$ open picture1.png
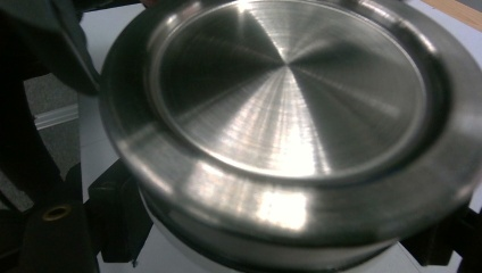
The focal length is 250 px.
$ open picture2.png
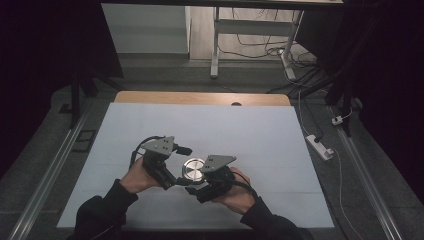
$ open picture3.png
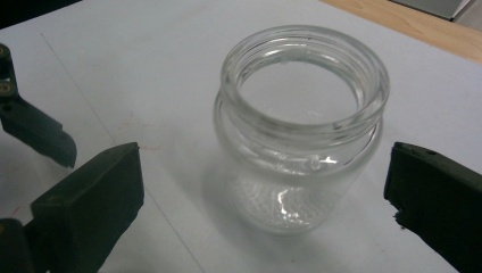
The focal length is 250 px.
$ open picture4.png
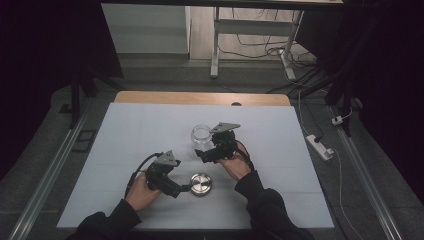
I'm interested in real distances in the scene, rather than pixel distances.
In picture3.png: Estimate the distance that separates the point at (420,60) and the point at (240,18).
About 201 millimeters apart.

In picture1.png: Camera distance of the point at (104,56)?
Around 306 millimeters.

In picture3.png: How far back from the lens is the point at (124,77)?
Around 253 millimeters.

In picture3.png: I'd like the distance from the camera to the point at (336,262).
That's 144 millimeters.

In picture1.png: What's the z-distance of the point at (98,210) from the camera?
Somewhere near 72 millimeters.

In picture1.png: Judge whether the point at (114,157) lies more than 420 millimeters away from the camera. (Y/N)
N.

